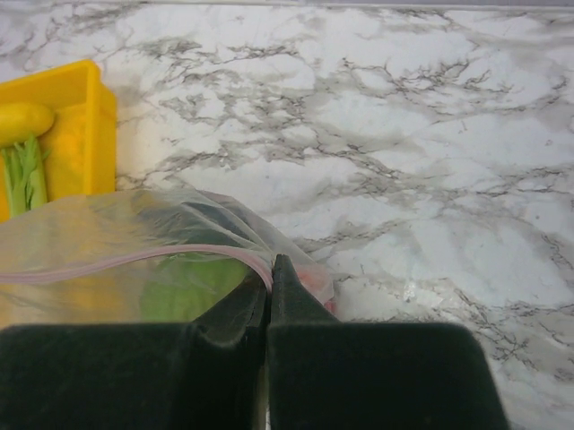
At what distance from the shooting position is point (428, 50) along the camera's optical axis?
427 mm

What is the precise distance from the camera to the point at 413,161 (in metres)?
0.398

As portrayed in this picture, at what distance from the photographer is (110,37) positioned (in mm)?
538

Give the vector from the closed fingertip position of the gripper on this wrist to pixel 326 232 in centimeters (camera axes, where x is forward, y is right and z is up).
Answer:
(25.0, 4.7, 0.2)

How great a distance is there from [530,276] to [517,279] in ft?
0.042

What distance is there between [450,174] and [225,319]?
0.367 m

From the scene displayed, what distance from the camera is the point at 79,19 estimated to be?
56.0 centimetres

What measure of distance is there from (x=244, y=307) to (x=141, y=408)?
0.061m

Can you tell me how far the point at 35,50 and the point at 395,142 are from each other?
0.585m

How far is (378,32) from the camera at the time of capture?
446mm

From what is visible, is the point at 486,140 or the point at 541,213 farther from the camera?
the point at 486,140

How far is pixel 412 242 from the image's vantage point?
1.239 ft

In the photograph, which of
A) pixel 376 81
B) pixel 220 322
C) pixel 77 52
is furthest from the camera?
pixel 77 52

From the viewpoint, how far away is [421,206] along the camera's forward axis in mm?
385

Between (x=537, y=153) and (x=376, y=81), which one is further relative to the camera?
(x=376, y=81)

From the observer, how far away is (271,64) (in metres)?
0.467

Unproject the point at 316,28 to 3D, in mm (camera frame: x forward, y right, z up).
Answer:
(467, 36, 252)

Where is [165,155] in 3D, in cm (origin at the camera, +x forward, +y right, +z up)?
(46.6, -16.4, 8.2)

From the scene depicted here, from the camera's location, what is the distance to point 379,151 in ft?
1.341

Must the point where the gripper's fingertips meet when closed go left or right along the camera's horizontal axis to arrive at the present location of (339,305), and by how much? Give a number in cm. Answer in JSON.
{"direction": "right", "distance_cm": 6.0}

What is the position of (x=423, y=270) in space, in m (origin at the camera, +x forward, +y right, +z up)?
(0.369, 0.141, -0.057)

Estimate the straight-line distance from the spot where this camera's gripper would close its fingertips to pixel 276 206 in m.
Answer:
0.271

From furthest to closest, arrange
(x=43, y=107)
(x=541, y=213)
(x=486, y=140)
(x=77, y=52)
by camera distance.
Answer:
(x=77, y=52), (x=43, y=107), (x=486, y=140), (x=541, y=213)

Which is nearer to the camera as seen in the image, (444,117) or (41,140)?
(444,117)

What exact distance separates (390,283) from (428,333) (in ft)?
1.169

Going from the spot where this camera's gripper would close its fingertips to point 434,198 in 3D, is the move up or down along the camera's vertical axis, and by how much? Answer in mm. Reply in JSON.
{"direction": "up", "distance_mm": 40}

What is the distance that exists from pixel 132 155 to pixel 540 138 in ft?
1.626
